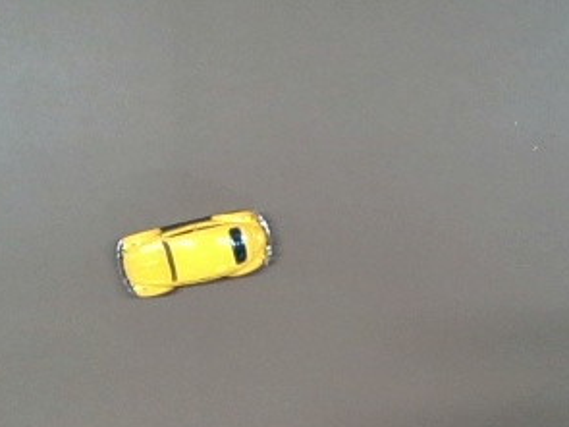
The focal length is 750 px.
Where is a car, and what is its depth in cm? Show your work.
Pixel: (201, 254)
Endpoints: (121, 270), (270, 237)
Size in the image = sqrt((270 - 121)**2 + (270 - 237)**2) = 153 px
True size ~ 11.0 cm
Distance = focal length * true size / size in the image = 750 * 11.0 / 153 = 53.9 cm
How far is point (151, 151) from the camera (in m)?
0.55
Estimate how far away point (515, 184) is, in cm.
55.3
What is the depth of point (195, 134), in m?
0.55
